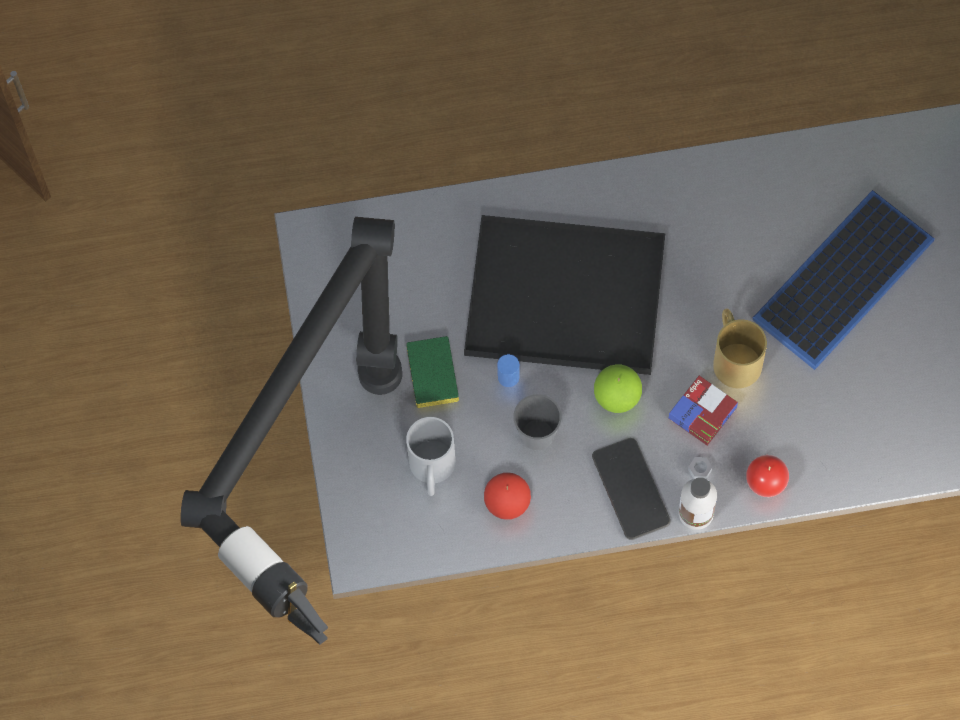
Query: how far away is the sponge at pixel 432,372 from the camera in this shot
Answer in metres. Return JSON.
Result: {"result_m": 4.42}
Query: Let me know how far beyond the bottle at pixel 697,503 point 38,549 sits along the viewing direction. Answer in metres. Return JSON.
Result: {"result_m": 0.77}
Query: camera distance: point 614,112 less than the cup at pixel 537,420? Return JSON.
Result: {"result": false}
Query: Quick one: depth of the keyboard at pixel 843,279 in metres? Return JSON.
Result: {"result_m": 4.47}
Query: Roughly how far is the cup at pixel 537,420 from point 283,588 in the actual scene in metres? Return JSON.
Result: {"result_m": 0.63}
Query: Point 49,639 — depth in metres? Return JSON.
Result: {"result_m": 4.96}
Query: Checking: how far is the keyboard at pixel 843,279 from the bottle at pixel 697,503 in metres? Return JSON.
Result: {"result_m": 0.48}
